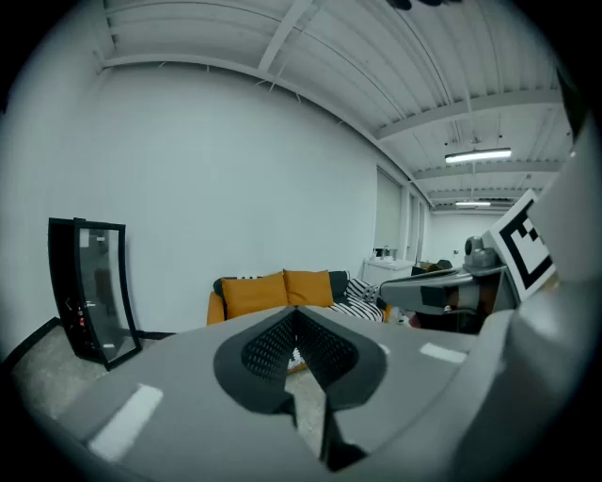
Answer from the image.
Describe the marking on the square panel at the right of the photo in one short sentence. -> It has a blocky black-and-white pattern like a fiducial marker.
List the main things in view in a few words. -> Sofa, pillows, table, gripper, black-framed cabinet or mirror, ceiling lights, fiducial marker
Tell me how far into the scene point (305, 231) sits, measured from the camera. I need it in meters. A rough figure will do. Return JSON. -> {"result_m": 1.5}
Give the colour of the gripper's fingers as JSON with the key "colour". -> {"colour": "black"}
